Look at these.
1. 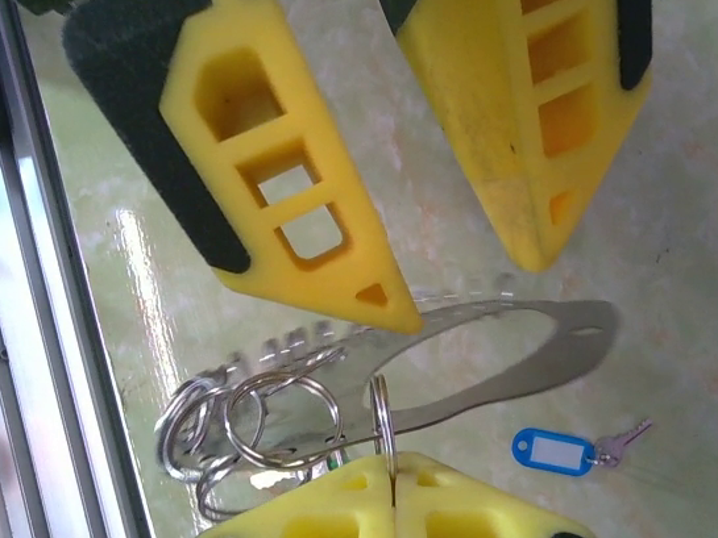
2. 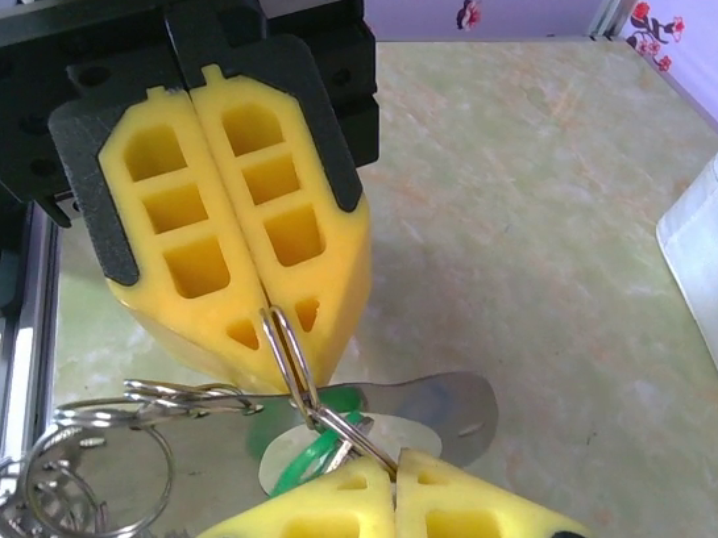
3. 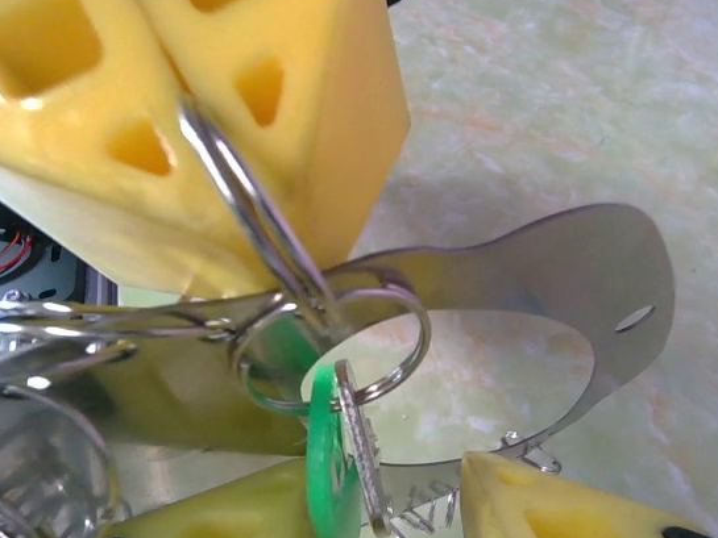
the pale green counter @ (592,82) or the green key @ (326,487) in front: The green key
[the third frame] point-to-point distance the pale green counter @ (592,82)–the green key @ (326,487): 18 inches
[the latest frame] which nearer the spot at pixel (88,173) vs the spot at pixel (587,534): The spot at pixel (88,173)
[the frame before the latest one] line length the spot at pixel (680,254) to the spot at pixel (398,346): 11 inches
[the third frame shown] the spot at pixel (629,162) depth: 14 inches
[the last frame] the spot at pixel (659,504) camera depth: 9 inches
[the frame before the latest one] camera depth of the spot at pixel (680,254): 17 inches
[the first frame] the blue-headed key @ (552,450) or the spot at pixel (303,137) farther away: The blue-headed key @ (552,450)
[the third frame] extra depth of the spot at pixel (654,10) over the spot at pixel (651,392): 9 inches
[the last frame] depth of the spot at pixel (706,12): 19 inches
